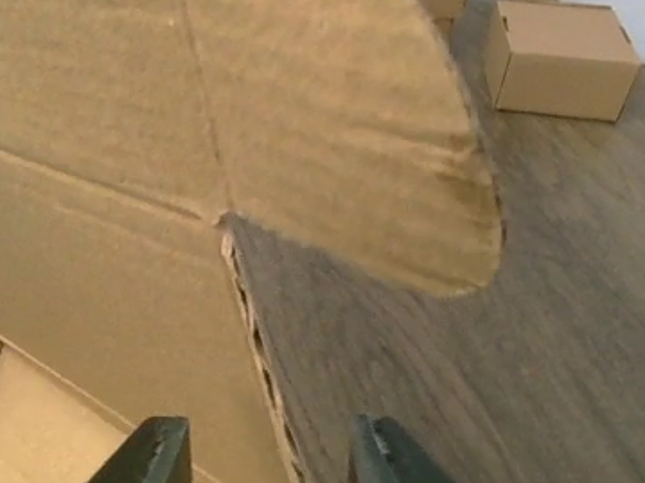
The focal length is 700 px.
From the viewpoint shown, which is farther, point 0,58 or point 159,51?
point 0,58

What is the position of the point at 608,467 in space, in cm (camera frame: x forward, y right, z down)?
(41.4, 15.9, 12.6)

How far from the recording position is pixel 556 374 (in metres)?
0.46

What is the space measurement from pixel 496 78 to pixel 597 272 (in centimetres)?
21.7

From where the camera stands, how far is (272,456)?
131mm

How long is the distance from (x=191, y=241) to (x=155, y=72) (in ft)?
0.09

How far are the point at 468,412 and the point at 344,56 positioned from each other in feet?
1.29

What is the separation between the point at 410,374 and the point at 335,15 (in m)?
0.40

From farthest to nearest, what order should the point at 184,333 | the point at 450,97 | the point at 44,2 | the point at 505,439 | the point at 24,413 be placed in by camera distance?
1. the point at 505,439
2. the point at 24,413
3. the point at 184,333
4. the point at 44,2
5. the point at 450,97

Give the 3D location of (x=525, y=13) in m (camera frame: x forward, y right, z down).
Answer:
(0.663, 0.189, -0.214)

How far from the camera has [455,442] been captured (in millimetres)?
415

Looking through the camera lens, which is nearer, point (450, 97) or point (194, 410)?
point (450, 97)

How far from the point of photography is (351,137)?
0.07m

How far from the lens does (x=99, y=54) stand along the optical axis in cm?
8.7

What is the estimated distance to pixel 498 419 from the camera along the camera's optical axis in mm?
428

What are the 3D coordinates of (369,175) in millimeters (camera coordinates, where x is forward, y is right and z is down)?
(73, 5, -7)

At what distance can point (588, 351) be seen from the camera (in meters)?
0.47

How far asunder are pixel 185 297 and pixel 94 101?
0.04m

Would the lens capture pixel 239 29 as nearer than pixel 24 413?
Yes

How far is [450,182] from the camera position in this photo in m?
0.07

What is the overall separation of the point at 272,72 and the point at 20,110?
0.183 ft

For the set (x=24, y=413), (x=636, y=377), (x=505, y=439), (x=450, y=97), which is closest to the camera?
(x=450, y=97)

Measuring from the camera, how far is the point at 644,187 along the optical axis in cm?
59.6
